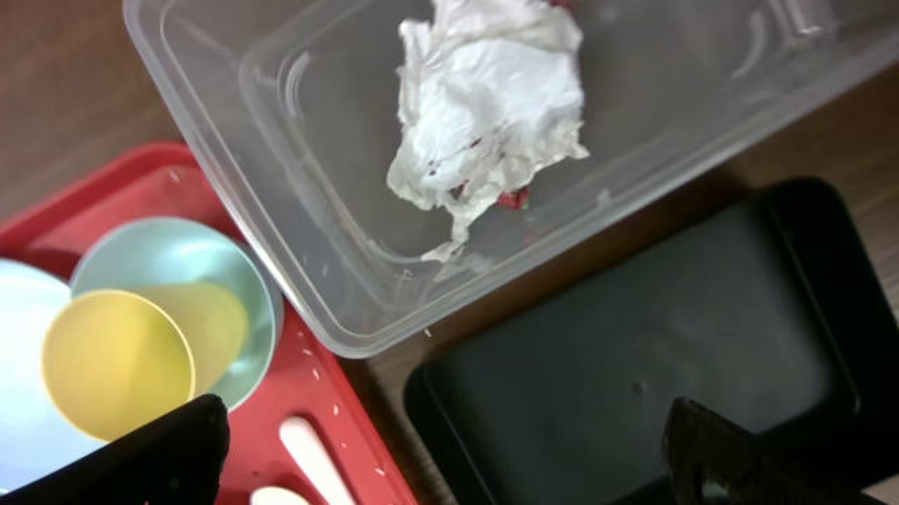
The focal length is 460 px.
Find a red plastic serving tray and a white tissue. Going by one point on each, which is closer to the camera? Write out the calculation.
Red plastic serving tray: pixel (151, 183), depth ≈ 29.3 cm
White tissue: pixel (492, 93), depth ≈ 23.7 cm
Compare the depths: 23.7 < 29.3
Closer: white tissue
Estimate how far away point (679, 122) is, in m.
0.28
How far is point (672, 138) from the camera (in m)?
0.28
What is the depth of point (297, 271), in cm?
20.0
